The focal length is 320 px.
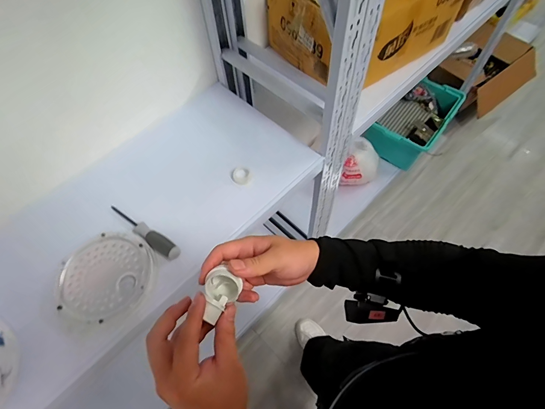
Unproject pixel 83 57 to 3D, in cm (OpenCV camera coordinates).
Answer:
(-44.6, -34.6, 75.9)

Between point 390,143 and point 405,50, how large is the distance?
2.228 ft

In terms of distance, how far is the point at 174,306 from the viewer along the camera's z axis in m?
0.331

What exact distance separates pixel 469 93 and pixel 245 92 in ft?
5.383

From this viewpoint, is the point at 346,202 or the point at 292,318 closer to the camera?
the point at 292,318

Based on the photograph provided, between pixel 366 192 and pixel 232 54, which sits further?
pixel 366 192

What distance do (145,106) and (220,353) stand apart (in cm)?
75.2

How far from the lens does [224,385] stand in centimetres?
31.6

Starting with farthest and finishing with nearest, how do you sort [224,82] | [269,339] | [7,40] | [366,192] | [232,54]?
[366,192] > [269,339] > [224,82] > [232,54] > [7,40]

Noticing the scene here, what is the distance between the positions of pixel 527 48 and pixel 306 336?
90.29 inches

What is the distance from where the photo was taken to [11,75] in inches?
27.46

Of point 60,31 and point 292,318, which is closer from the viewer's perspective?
point 60,31

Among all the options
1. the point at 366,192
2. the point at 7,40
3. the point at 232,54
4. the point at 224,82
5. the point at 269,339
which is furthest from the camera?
the point at 366,192

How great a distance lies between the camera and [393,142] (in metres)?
1.667

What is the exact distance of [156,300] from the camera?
27.81 inches

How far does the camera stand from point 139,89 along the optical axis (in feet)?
2.791

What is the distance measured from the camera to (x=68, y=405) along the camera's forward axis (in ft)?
4.048

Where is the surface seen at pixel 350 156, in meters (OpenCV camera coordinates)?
(0.373, -0.227, 1.531)

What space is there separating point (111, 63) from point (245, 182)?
44.5cm

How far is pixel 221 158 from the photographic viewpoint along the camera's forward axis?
0.928 metres

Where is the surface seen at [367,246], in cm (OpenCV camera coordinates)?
(13.0, 5.7, 43.8)

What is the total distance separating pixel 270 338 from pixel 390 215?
0.919 meters

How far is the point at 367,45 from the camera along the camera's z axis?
607 mm
